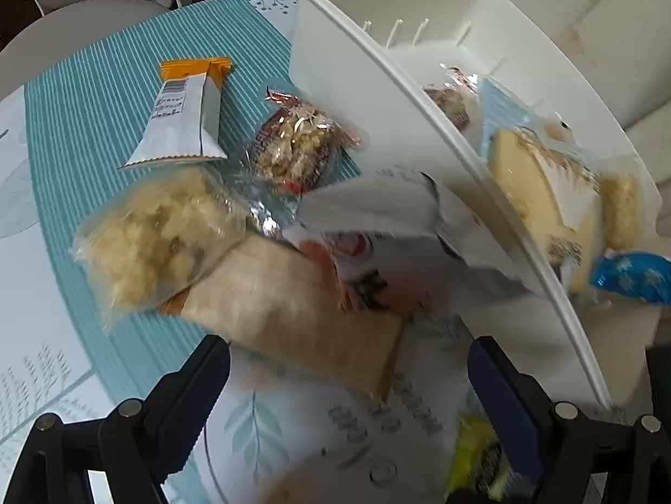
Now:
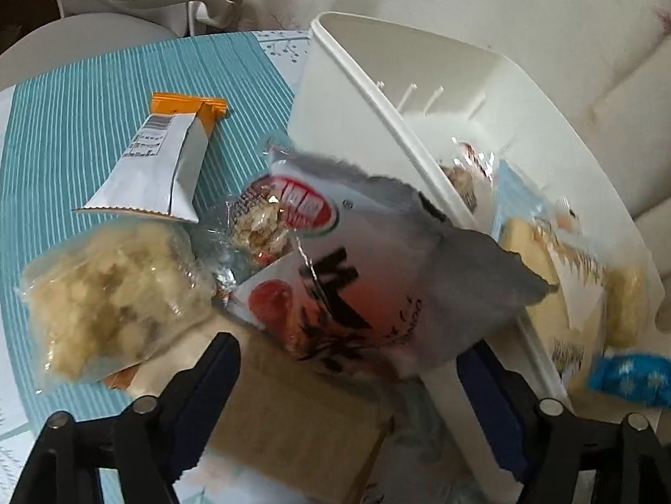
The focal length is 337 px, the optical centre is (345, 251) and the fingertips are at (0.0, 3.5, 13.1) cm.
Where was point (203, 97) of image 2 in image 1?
[208, 58]
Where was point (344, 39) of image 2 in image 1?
out of view
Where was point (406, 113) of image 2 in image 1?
[396, 46]
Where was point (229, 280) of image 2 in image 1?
[259, 210]
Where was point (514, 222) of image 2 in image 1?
[501, 132]
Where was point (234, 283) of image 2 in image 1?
[264, 212]
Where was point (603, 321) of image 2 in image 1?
[600, 225]
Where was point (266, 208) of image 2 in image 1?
[280, 142]
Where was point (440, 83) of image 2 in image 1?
[425, 15]
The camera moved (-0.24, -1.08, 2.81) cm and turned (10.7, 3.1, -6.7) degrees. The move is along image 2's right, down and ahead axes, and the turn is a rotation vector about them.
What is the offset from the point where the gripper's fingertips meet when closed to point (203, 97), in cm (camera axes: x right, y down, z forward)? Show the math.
Same point in image 1: (208, 58)
Lens distortion: too large to triangulate
Estimated depth ≈ 19.1 cm
Right of the camera ≈ -9.3 cm
Down from the camera ≈ -10.1 cm
Offset = (right, down, depth) - fingertips = (-9.3, -10.1, 19.1) - (0.0, 3.5, 13.1) = (-9.3, -13.6, 6.0) cm
Would closing now pinch that exact spot? no
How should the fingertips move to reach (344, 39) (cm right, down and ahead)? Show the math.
Same point in image 1: out of view, so can't triangulate
Estimated depth ≈ 17.5 cm
Right of the camera ≈ -0.1 cm
Down from the camera ≈ -12.8 cm
Offset = (right, down, depth) - fingertips = (-0.1, -12.8, 17.5) - (0.0, 3.5, 13.1) = (-0.1, -16.3, 4.4) cm
Would closing now pinch that exact spot? no
